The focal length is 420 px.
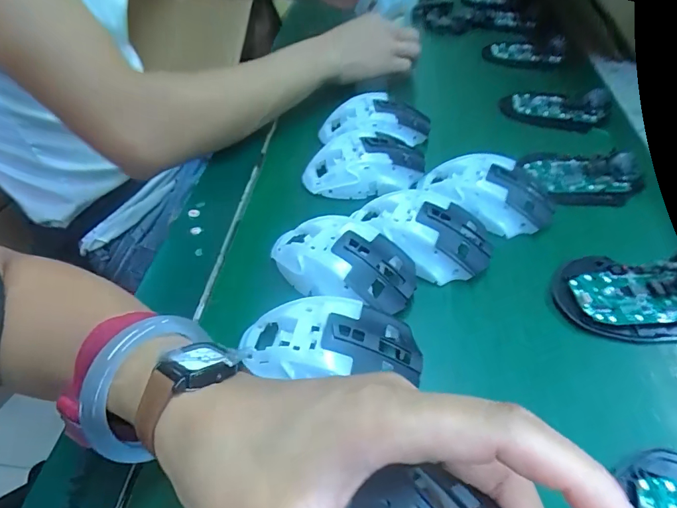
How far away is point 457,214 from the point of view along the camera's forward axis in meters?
0.337

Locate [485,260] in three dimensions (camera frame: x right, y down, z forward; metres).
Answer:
(0.114, 0.005, 0.326)

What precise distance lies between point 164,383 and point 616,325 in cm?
29.3

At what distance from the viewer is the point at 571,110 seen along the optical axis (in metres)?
0.476

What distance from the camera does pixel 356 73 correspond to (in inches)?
21.42

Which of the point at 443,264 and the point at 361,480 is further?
the point at 443,264

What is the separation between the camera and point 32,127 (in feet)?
1.520

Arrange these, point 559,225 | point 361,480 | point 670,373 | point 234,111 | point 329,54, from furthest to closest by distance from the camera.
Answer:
1. point 329,54
2. point 234,111
3. point 559,225
4. point 670,373
5. point 361,480

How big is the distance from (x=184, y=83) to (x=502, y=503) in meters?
0.406

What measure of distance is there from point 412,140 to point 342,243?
0.194 meters

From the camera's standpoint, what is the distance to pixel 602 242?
35.4 cm

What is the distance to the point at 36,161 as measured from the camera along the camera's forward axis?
48.7 centimetres

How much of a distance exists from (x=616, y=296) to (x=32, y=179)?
61.1cm

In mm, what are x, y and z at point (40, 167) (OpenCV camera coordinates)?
(-349, -101, 492)

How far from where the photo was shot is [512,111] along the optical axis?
48.7 cm

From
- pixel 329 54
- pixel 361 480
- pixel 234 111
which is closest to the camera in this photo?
pixel 361 480

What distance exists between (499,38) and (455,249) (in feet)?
1.489

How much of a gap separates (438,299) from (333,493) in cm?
20.3

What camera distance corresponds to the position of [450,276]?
1.044 ft

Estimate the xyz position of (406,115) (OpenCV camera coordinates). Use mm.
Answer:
(70, -143, 435)

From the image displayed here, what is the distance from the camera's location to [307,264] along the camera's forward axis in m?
0.309

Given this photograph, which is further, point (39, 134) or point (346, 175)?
point (39, 134)

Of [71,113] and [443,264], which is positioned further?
[71,113]
